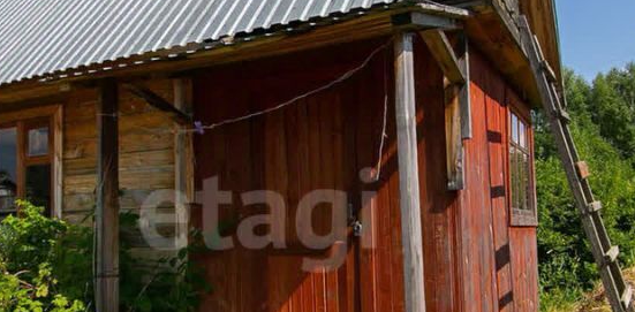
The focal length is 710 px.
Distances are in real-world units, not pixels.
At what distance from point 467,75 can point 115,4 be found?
403 cm

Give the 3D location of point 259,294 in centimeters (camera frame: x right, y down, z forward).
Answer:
(-47, 108, 574)

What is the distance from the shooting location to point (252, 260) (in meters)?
5.78

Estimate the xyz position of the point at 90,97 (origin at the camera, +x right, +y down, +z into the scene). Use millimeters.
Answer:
(-2293, -594, 7004)

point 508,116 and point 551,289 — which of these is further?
point 551,289

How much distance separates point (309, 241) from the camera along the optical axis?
558 centimetres

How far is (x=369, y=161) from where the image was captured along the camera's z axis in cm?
539

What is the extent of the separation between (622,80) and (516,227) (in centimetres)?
2333

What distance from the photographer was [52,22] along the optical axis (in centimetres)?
776

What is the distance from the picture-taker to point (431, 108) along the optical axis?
16.9ft

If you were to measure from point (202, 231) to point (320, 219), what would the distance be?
1.09 m

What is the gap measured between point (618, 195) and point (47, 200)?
791cm

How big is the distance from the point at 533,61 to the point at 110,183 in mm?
3415

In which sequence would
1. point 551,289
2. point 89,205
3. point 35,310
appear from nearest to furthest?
point 35,310 < point 89,205 < point 551,289

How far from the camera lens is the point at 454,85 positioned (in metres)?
5.05

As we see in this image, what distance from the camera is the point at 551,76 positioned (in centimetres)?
620

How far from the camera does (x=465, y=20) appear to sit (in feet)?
14.1

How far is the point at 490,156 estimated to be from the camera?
21.4 ft

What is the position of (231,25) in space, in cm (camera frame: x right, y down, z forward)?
(-63, -94, 505)

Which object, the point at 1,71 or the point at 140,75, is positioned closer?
the point at 140,75

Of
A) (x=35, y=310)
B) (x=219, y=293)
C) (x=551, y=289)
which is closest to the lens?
(x=35, y=310)

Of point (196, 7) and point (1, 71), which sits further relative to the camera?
point (1, 71)

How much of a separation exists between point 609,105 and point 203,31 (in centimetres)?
2574
